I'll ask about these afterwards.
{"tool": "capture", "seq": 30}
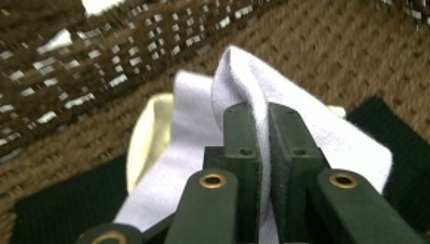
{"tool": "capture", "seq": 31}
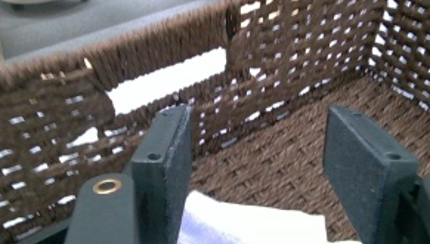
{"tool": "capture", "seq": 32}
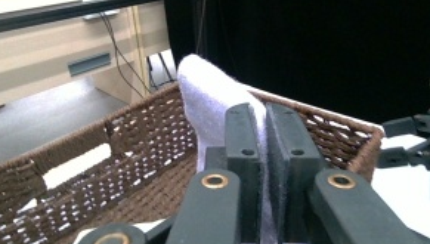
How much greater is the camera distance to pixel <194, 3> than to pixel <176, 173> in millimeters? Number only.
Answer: 1106
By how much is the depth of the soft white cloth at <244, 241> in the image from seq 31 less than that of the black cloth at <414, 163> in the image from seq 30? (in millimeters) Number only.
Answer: 27
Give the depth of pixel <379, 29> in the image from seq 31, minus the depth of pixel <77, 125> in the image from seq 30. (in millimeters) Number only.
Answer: 50
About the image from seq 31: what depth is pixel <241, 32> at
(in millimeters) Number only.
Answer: 199
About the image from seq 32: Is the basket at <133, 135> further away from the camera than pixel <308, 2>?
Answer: no
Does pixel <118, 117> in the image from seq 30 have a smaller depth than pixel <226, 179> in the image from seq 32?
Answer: no
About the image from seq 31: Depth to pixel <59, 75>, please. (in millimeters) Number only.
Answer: 159
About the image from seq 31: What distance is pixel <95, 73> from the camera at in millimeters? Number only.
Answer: 168
